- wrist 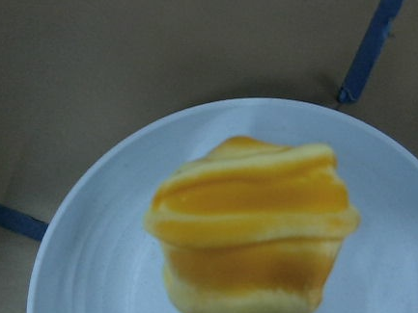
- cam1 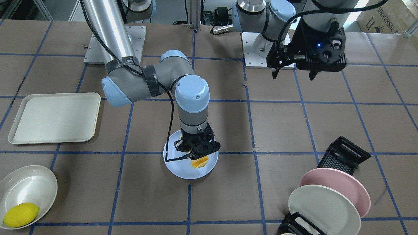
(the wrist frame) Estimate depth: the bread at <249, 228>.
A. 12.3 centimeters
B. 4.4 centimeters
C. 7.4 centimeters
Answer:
A.
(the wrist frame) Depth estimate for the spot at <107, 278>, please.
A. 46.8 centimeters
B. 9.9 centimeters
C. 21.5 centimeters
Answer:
C.
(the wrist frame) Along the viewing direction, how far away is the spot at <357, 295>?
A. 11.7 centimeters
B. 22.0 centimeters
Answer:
B.
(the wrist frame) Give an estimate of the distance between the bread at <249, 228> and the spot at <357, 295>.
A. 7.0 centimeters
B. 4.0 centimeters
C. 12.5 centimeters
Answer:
C.
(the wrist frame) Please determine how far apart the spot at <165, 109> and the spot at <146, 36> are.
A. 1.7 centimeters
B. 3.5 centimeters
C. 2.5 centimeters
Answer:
B.
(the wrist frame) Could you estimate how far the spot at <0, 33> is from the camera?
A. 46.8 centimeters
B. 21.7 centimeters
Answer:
B.
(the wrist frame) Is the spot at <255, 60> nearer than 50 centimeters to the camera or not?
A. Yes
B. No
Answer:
A.
